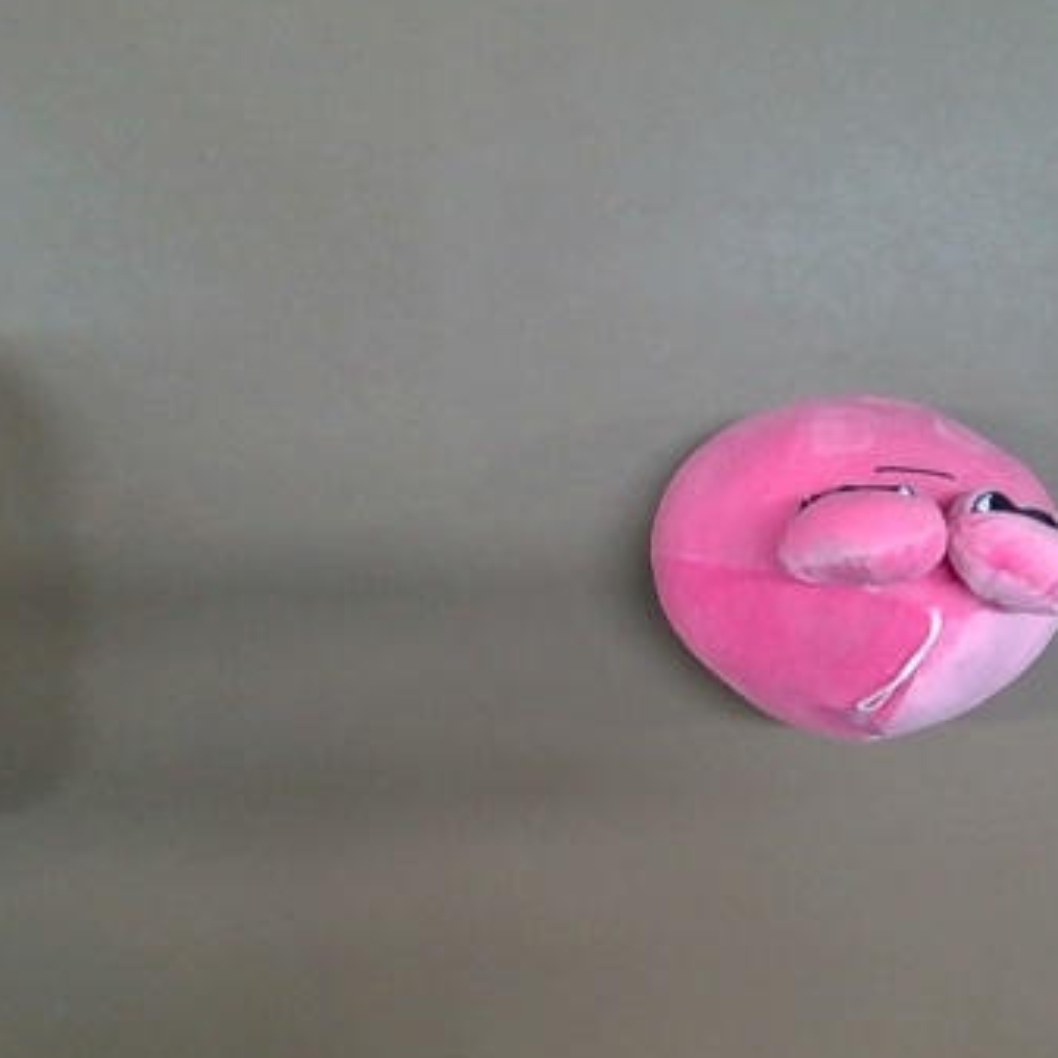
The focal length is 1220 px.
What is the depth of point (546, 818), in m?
0.66
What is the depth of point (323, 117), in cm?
58.0
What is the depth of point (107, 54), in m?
0.58
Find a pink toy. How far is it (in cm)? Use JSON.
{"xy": [868, 568], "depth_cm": 42.7}
